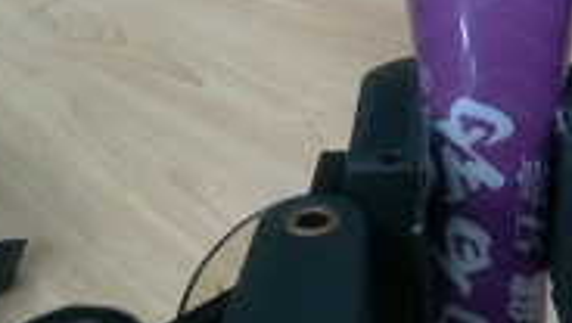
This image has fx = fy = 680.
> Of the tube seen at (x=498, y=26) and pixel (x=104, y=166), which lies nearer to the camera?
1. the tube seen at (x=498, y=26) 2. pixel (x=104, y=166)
1. the tube seen at (x=498, y=26)
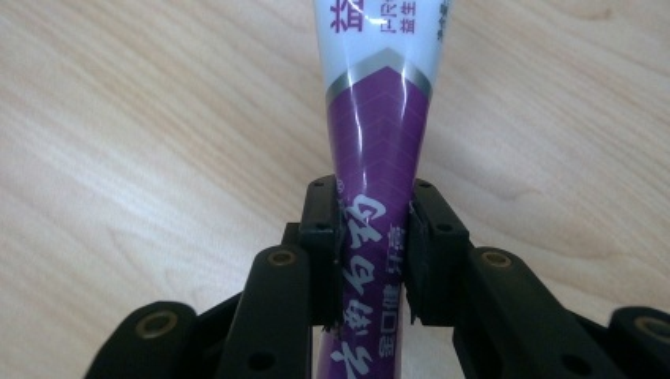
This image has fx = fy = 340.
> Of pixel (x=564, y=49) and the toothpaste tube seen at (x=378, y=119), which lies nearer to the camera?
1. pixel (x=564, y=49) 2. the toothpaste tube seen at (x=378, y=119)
2. the toothpaste tube seen at (x=378, y=119)
